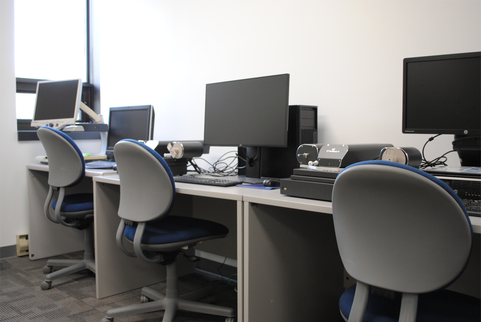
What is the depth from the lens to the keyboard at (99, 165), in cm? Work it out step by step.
Edges: (85, 164), (116, 164)
Actual size parallel to the image plane ≈ 21.9 cm
Size in pixels = 116 - 85 = 31 px
Focal length ≈ 390 px
Distance from the camera = focal length · actual size / size in pixels = 390 · 21.9 / 31 = 275.5 cm
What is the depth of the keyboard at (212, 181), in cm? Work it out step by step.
Edges: (173, 177), (240, 183)
Actual size parallel to the image plane ≈ 33.0 cm
Size in pixels = √((240 - 173)² + (183 - 177)²) = 67 px
Distance from the camera = focal length · actual size / size in pixels = 390 · 33.0 / 67 = 192.1 cm
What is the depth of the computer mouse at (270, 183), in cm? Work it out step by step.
Edges: (262, 182), (280, 183)
Actual size parallel to the image plane ≈ 7.8 cm
Size in pixels = √((280 - 262)² + (183 - 182)²) = 18 px
Distance from the camera = focal length · actual size / size in pixels = 390 · 7.8 / 18 = 169.0 cm
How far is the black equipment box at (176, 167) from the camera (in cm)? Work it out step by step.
Edges: (164, 159), (187, 159)
Actual size parallel to the image plane ≈ 14.0 cm
Size in pixels = 187 - 164 = 23 px
Distance from the camera = focal length · actual size / size in pixels = 390 · 14.0 / 23 = 237.4 cm
